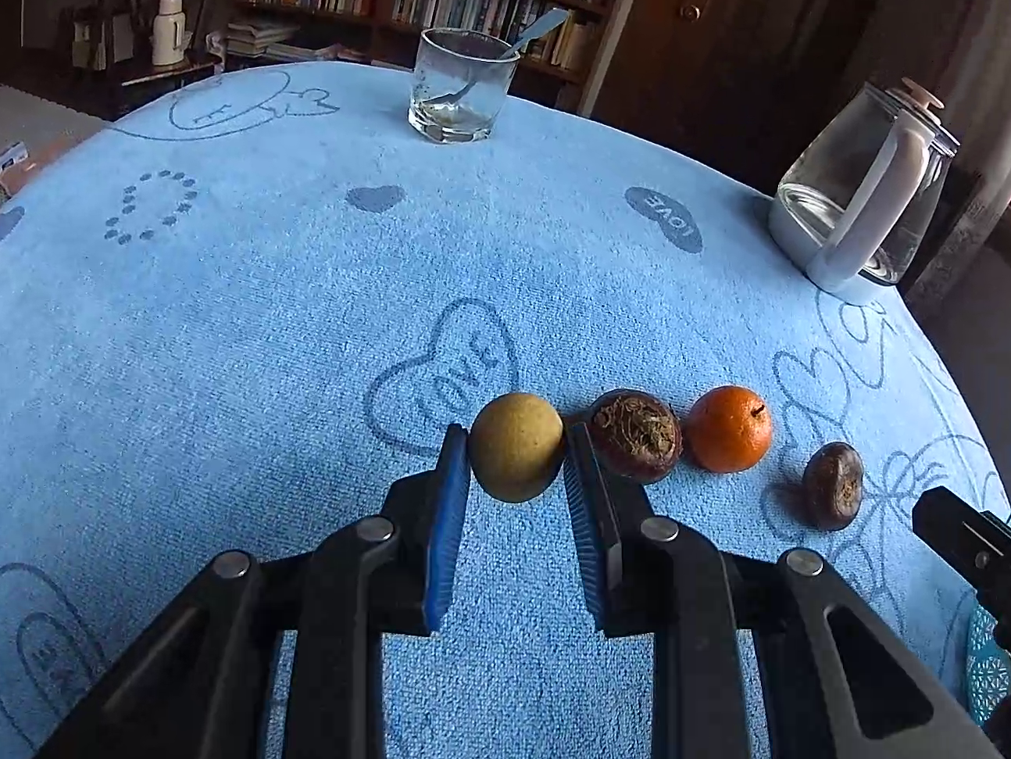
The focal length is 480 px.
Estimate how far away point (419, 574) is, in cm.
6.8
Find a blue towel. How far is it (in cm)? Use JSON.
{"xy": [208, 347], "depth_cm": 16.1}
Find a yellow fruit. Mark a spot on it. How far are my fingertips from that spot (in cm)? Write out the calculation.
Where the fingertips would meet: pixel (514, 439), depth ≈ 13.1 cm
Yellow fruit: pixel (516, 456), depth ≈ 11.2 cm
Forward = object depth - fingertip depth = 11.2 - 13.1 = -1.9 cm
Right of the fingertips ≈ 0.1 cm
Down from the fingertips ≈ -0.1 cm
Distance = √(forward² + right² + down²) = √((-1.9)² + 0.1² + (-0.1)²) = 1.9 cm
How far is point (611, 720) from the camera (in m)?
0.108
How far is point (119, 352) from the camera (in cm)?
14.1
